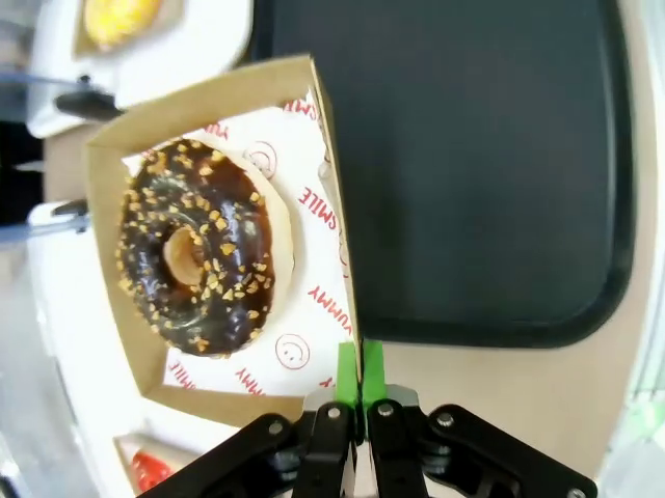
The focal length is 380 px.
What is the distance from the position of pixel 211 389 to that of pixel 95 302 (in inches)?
10.10

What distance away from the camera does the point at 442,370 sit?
10.16 inches

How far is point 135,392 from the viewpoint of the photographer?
13.71 inches

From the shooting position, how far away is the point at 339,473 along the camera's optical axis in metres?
0.077

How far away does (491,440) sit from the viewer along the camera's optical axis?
8.4 cm

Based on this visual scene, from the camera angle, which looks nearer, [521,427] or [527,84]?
[527,84]

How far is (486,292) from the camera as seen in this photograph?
0.240m

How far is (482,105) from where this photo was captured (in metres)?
0.220

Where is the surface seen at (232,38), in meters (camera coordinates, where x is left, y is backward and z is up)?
(0.072, -0.234, 0.156)

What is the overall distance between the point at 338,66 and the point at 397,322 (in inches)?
7.27

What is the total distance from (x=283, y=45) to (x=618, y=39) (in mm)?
247

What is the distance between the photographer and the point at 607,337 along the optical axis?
0.720 ft

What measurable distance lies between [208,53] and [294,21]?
2.78 inches

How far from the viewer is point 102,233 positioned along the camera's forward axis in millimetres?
154

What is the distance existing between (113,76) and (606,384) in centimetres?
50.4

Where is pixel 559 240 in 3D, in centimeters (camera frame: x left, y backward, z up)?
(-15.2, -22.1, 1.0)

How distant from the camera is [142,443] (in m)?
0.336

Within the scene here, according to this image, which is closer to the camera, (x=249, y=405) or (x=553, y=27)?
(x=249, y=405)

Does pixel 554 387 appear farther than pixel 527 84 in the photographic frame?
Yes

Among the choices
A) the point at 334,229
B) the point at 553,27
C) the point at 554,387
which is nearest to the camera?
the point at 334,229

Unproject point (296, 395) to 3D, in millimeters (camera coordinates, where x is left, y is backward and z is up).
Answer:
(16, -161, -63)

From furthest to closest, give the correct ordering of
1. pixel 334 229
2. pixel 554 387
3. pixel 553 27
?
pixel 554 387, pixel 553 27, pixel 334 229

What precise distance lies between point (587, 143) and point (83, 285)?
1.560ft
